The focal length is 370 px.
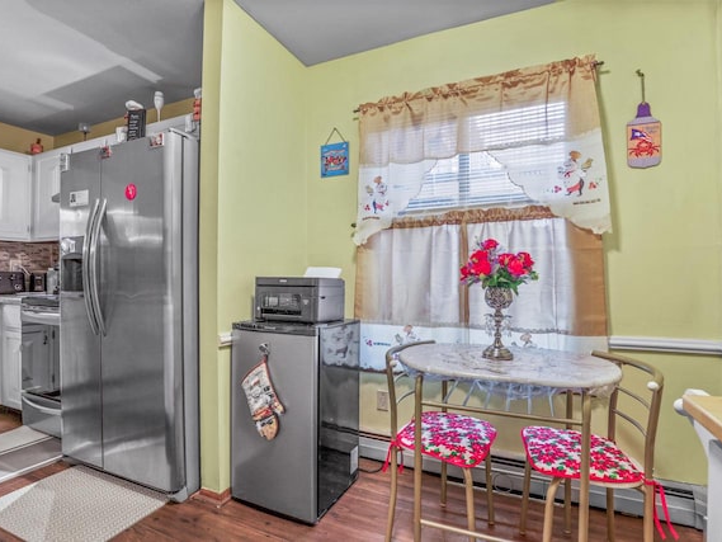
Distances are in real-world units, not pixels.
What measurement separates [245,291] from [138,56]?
175 cm

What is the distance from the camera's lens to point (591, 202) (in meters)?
1.82

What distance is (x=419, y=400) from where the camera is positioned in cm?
146

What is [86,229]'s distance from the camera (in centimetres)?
216

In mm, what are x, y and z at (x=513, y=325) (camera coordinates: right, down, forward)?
(813, 291, 1975)

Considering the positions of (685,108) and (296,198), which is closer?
(685,108)

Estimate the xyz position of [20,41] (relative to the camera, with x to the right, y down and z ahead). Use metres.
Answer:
(-2.06, -1.39, 2.31)

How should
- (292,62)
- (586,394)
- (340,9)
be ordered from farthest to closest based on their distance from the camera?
(292,62), (340,9), (586,394)

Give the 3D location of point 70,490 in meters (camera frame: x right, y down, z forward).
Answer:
(-1.56, 1.18, 2.03)

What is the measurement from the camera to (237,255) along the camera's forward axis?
206 centimetres

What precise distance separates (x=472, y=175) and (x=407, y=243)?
0.53 metres

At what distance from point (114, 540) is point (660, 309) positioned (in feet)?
8.82

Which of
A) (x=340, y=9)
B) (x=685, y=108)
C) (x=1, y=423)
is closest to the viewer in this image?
(x=685, y=108)

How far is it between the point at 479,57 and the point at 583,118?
0.70 meters

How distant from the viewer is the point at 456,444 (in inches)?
59.2

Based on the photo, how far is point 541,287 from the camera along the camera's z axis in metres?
1.92

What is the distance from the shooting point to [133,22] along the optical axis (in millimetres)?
2141

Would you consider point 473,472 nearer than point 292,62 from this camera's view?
Yes

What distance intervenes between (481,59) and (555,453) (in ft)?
6.71

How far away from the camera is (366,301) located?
7.65 feet

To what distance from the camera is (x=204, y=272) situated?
200 cm

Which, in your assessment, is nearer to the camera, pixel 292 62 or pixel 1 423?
pixel 292 62

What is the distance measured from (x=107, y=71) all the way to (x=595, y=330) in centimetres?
349
